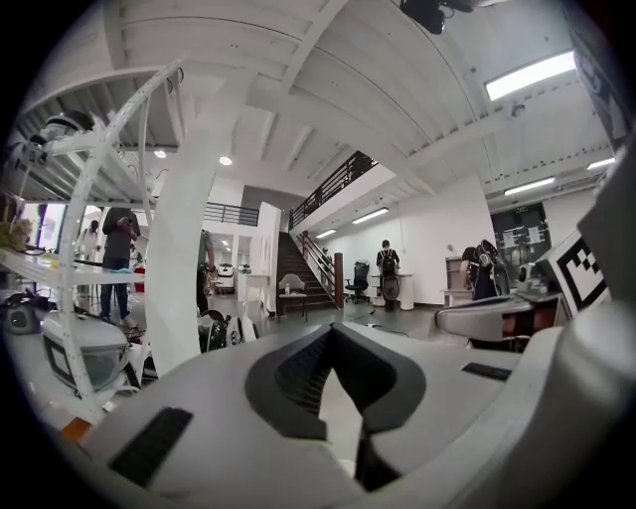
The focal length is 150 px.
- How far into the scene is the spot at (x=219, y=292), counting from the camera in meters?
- Close to 3.95 m.
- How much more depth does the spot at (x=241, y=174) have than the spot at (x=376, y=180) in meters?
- That's about 2.88 m.
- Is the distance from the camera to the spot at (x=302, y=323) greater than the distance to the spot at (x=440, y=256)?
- No.
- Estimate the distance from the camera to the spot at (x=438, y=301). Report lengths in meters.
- Somewhere near 2.36 m.
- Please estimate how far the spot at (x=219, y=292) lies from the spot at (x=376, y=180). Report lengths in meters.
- Straight line: 5.10 m.
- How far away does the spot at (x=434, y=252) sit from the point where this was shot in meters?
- Depth: 2.52 m.
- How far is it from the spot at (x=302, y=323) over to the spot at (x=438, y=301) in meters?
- roughly 2.48 m
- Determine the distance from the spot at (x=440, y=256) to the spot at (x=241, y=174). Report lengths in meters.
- Around 7.07 m, point to point.
